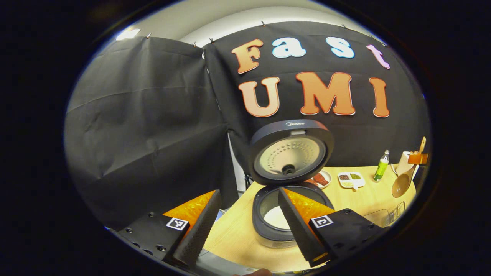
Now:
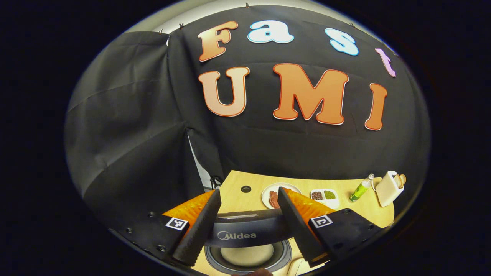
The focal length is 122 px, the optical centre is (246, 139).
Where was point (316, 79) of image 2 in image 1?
[327, 81]
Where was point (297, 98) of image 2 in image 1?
[316, 97]
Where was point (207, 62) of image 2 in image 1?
[245, 74]
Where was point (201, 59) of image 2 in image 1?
[239, 71]
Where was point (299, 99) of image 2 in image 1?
[318, 98]
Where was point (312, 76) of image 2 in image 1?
[324, 79]
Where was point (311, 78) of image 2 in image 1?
[324, 81]
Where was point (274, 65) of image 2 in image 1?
[296, 74]
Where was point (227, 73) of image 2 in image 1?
[262, 82]
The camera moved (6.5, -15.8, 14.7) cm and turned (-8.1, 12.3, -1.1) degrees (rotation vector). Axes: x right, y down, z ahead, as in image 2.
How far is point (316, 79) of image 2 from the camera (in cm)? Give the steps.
In image 1: (327, 81)
Lens distortion: too large to triangulate
Depth ~ 40.5 cm
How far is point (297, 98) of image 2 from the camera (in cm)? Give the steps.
In image 1: (316, 97)
Lens distortion: too large to triangulate
Depth ~ 47.9 cm
